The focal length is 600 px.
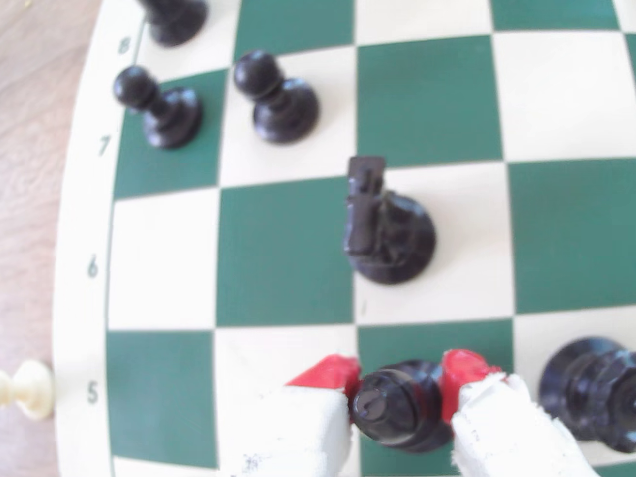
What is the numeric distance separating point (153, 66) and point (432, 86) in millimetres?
90

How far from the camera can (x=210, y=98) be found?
0.168m

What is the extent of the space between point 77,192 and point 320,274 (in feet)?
0.288

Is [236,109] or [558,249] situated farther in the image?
[236,109]

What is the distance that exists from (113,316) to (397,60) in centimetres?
10.8

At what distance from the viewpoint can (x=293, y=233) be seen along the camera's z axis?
0.152 metres

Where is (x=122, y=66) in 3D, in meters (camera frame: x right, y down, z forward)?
(-0.068, -0.058, 0.182)

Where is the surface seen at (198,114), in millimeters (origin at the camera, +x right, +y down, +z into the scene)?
(-35, -36, 165)

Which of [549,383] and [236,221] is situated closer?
[549,383]

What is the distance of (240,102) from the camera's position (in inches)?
6.49

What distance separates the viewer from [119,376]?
0.520ft

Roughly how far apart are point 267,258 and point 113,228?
0.173 feet

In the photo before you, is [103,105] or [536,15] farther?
[103,105]

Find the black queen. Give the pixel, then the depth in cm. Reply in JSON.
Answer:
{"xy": [613, 393], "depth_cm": 7.9}

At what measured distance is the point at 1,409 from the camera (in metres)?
0.172

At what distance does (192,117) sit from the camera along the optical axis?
0.536ft

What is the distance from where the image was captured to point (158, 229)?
0.164 metres

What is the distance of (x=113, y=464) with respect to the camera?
15.4cm
